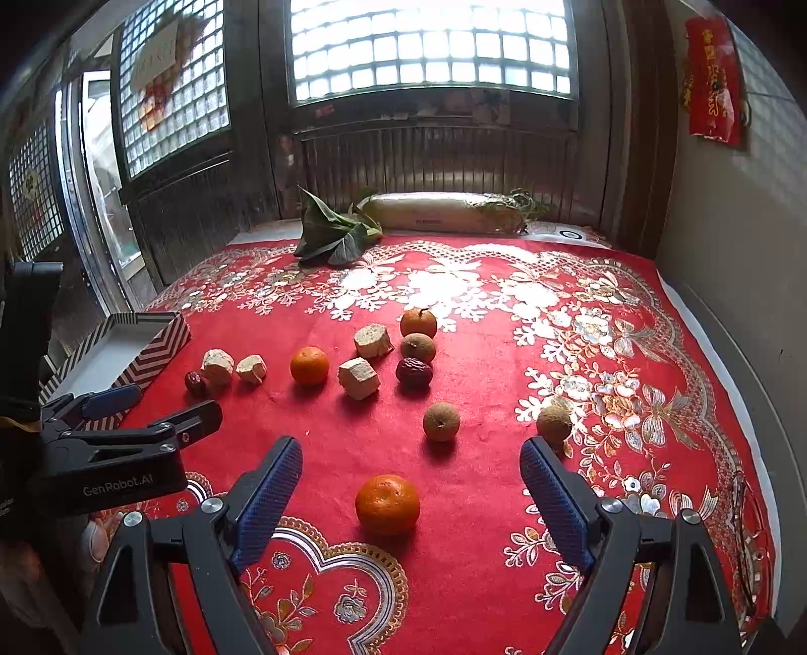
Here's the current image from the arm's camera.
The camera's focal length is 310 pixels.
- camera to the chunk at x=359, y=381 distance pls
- 21.7cm
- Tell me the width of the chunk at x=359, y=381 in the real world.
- 2.6cm
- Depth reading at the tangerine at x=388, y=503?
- 14.2cm
